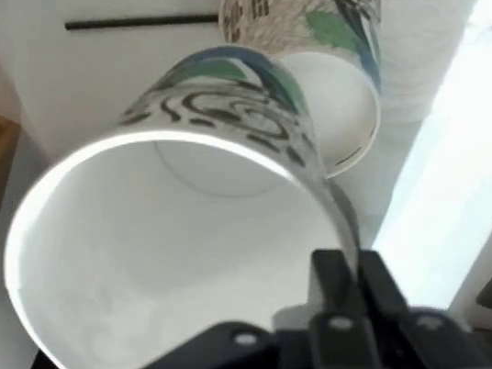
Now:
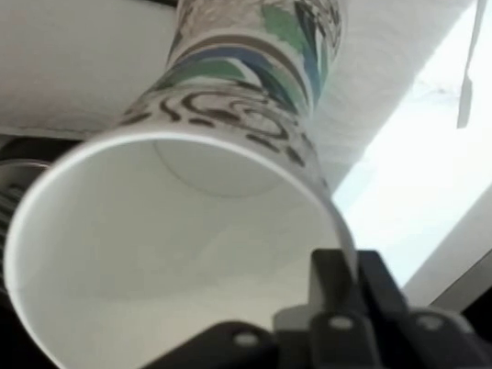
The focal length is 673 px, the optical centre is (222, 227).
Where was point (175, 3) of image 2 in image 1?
[216, 18]
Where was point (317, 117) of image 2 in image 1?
[376, 87]
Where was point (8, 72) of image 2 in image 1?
[79, 122]
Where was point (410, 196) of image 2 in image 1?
[486, 136]
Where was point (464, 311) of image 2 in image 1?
out of view
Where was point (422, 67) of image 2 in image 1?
[469, 12]
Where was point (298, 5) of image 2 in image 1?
out of view
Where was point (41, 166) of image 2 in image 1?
hidden
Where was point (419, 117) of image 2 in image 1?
[477, 60]
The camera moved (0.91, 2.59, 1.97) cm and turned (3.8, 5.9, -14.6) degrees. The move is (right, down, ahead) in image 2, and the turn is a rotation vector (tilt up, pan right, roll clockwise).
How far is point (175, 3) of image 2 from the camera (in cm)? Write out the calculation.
Same point in image 1: (216, 18)
Lens distortion: small
Corrected for the turn = (216, 18) rotated by (-3.8, -5.9, 14.6) degrees = (194, 62)
Parallax in y = 62 − 3 = 59 px
Pixels from centre = 62 − 227 = -165 px
Depth = (focal length × move down − pixels from centre × move ahead) / parallax = (673 × 2.59 − (-165) × 1.97) / 59 = (1743.07 − (-325.05)) / 59 = 2068.12 / 59 = 35.1 cm
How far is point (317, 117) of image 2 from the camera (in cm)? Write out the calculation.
Same point in image 1: (376, 87)
Lens distortion: small
Corrected for the turn = (376, 87) rotated by (-3.8, -5.9, 14.6) degrees = (328, 168)
Parallax in y = 168 − 117 = 51 px
Pixels from centre = 168 − 227 = -59 px
Depth = (focal length × move down − pixels from centre × move ahead) / parallax = (673 × 2.59 − (-59) × 1.97) / 51 = (1743.07 − (-116.23)) / 51 = 1859.3 / 51 = 36.5 cm
